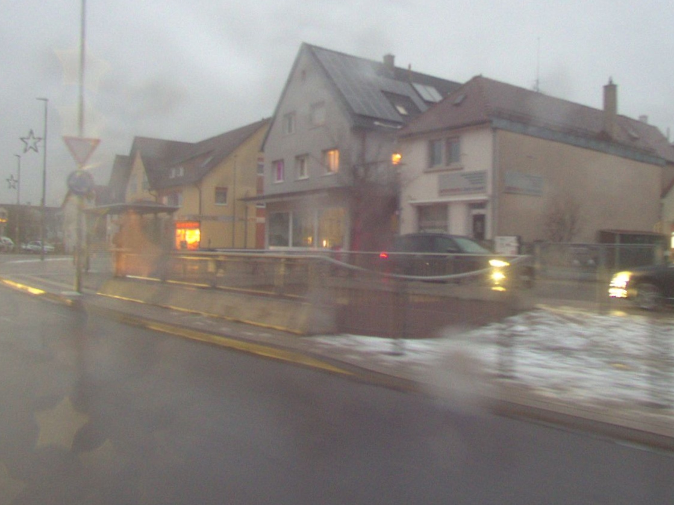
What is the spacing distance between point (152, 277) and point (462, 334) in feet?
21.8

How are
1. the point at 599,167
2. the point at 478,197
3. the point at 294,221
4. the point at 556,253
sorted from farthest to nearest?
1. the point at 294,221
2. the point at 599,167
3. the point at 556,253
4. the point at 478,197

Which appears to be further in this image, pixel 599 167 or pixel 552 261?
pixel 599 167

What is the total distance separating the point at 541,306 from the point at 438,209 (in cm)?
1617

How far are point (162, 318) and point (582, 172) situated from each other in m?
23.8

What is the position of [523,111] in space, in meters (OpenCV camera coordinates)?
(8.63, -6.33, 27.31)

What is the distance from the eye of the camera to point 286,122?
123 ft

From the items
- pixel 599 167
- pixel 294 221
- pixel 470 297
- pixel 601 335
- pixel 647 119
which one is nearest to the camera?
pixel 601 335

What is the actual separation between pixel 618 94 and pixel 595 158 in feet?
16.1

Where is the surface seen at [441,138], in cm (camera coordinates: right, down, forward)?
(478, -505, 2696)

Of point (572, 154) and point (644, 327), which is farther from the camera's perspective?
point (572, 154)

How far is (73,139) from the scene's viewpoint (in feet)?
46.8

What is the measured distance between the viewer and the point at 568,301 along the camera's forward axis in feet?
47.7

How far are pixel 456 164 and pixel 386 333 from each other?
46.1ft

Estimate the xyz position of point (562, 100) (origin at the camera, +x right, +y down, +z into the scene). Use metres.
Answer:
(12.36, -8.07, 32.13)

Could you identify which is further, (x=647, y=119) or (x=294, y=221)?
(x=647, y=119)

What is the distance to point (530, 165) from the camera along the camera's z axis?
2587 centimetres

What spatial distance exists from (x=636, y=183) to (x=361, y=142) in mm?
15199

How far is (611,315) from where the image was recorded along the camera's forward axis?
10.7 meters

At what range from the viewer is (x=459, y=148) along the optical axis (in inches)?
1028

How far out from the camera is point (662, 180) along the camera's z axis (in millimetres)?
34022

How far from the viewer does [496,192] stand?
24.7m

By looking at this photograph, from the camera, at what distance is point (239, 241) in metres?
52.8
